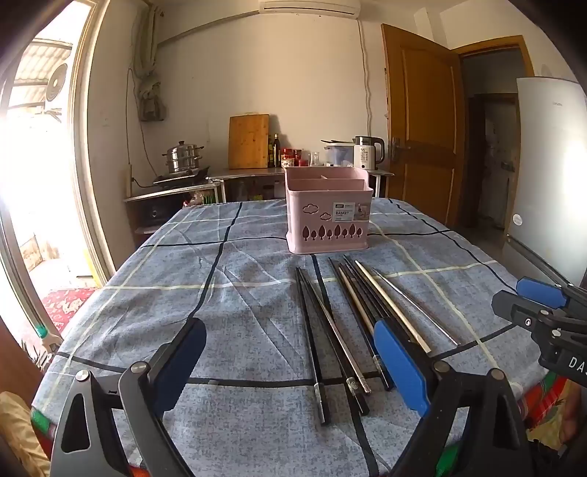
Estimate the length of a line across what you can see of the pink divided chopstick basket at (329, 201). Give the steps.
Actual size ≈ 14.4 cm
Edge pixels: (287, 210), (370, 208)
Apparent size = √((370 − 287)² + (210 − 208)²) = 83 px
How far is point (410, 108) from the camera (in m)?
1.189
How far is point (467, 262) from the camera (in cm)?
33.6
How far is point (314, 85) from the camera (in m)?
1.404
